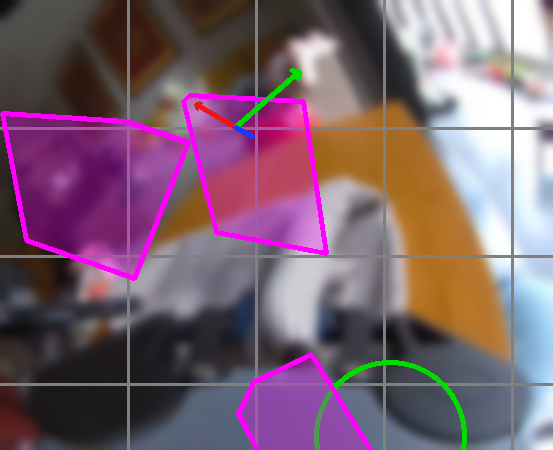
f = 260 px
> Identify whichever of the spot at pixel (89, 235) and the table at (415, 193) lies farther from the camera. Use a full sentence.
Comparing how far the spot at pixel (89, 235) and the table at (415, 193) are from the camera, the farther is the spot at pixel (89, 235).
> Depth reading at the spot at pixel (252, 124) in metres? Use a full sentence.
Looking through the camera, the spot at pixel (252, 124) is about 0.81 m away.
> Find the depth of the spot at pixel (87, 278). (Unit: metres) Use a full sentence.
The spot at pixel (87, 278) lies at roughly 0.71 m from the camera.
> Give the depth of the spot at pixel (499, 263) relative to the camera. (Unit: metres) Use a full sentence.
The distance from the camera to the spot at pixel (499, 263) comes out to 0.56 m.
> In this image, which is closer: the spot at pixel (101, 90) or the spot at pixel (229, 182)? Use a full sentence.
Between the spot at pixel (101, 90) and the spot at pixel (229, 182), the one closer to the camera is the spot at pixel (229, 182).
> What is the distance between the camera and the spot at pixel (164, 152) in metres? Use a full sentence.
Relative to the camera, the spot at pixel (164, 152) sits at a depth of 1.94 m.
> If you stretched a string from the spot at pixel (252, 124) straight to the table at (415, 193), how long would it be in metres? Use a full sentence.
Taking depth into account, the spot at pixel (252, 124) and the table at (415, 193) are 0.72 m apart.
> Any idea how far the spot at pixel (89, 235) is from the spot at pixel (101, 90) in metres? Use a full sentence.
The distance separating the spot at pixel (89, 235) and the spot at pixel (101, 90) is roughly 1.47 m.
